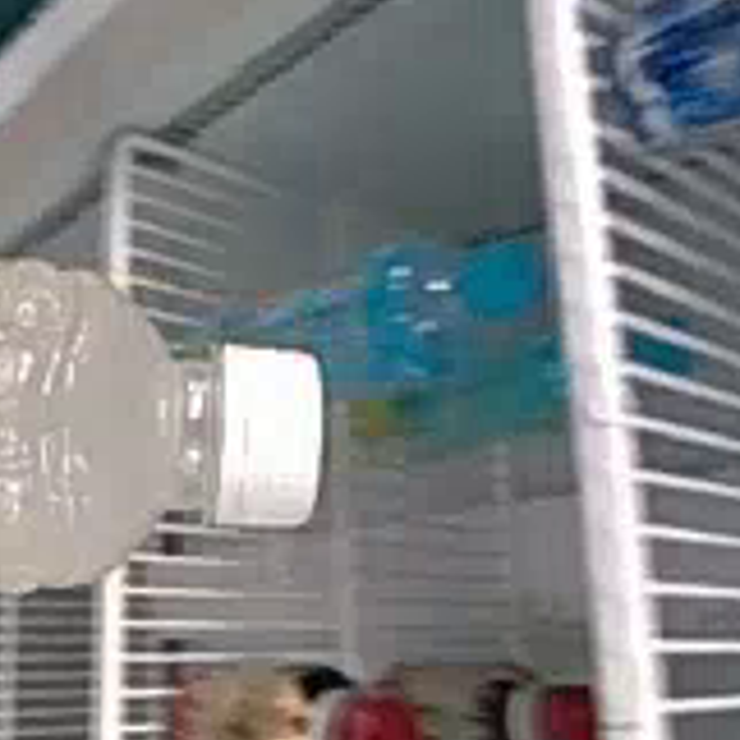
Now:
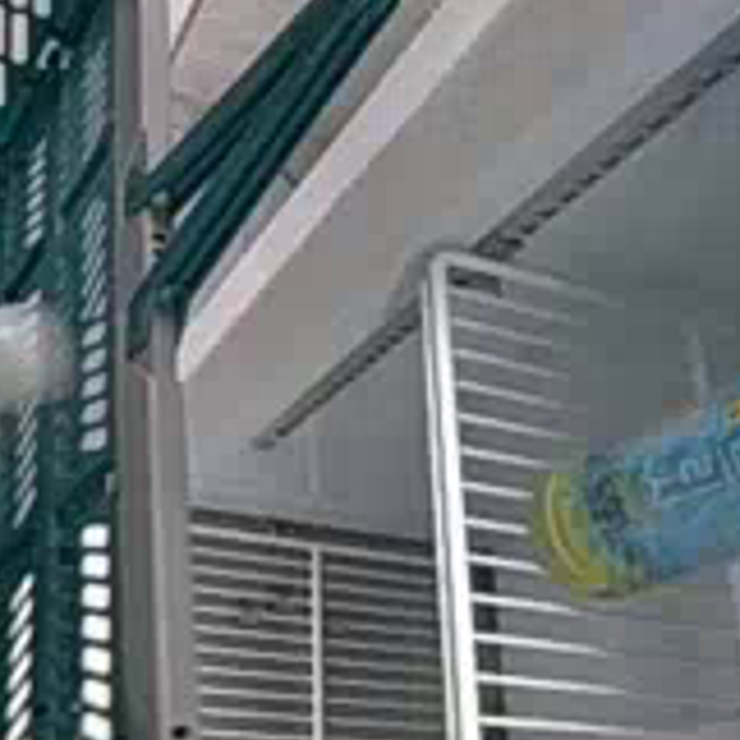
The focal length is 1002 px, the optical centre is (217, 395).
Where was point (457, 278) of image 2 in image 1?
[141, 157]
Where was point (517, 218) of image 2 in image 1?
[191, 114]
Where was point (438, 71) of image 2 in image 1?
out of view
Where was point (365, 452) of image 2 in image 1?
hidden
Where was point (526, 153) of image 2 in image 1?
[198, 62]
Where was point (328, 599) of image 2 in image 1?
hidden
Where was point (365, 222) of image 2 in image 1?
[62, 102]
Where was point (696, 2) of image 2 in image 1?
out of view
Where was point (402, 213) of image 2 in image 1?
[94, 98]
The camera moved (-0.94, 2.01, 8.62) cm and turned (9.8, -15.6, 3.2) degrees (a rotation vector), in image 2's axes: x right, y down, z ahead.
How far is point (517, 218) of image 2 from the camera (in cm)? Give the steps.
Match in image 1: (191, 114)
Lens distortion: small
Corrected for the turn = (191, 114) rotated by (-9.8, 15.6, -3.2) degrees = (455, 282)
Parallax in y = 282 - 218 = 64 px
Pixels from centre = 282 - 395 = -113 px
Depth = (focal length * move down - pixels from centre * move ahead) / parallax = (1002 * 2.01 - (-113) * 8.62) / 64 = (2014.02 - (-974.06)) / 64 = 2988.08 / 64 = 46.7 cm
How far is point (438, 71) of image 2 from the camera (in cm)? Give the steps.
Match in image 1: out of view, so can't triangulate
Depth: about 39.9 cm
